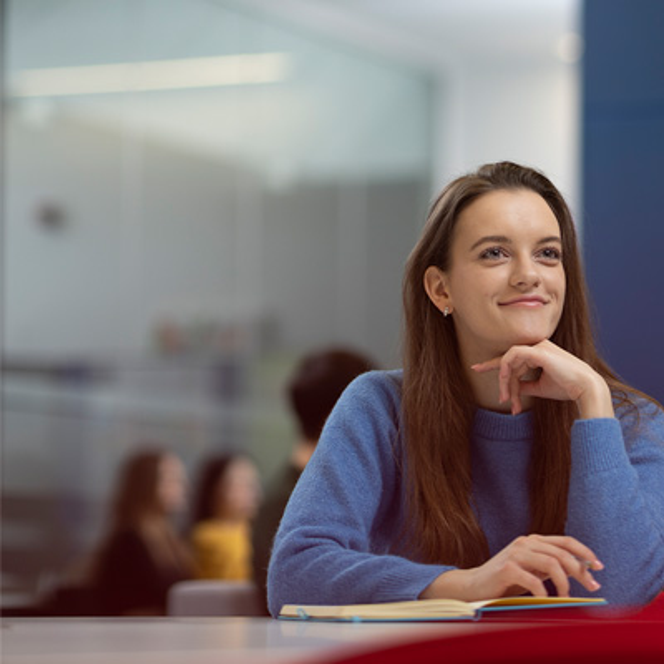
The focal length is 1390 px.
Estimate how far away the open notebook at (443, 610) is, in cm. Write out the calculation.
Endpoints: (278, 617), (607, 604)
Real span ≈ 33.7 cm
Apparent span = sqrt((607 - 278)^2 + (617 - 604)^2) = 329 px
Depth = focal length * real span / apparent span = 1390 * 33.7 / 329 = 142.4 cm
